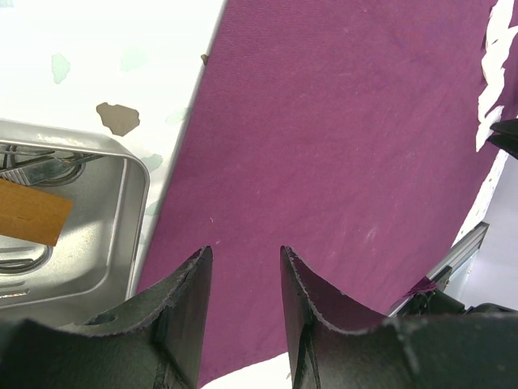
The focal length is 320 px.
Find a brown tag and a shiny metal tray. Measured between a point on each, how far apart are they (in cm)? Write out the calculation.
Brown tag: pixel (33, 215), depth ≈ 13.2 cm
Shiny metal tray: pixel (74, 279), depth ≈ 16.4 cm
Difference across the image ≈ 3.6 cm
Depth difference = 16.4 - 13.2 = 3.2 cm
Straight-line distance = √(difference across the image² + depth difference²) = √(3.6² + 3.2²) = 4.8 cm
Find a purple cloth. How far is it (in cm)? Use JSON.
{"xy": [329, 143], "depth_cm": 25.1}
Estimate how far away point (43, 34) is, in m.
0.119
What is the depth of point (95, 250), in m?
0.165
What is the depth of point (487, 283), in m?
0.810
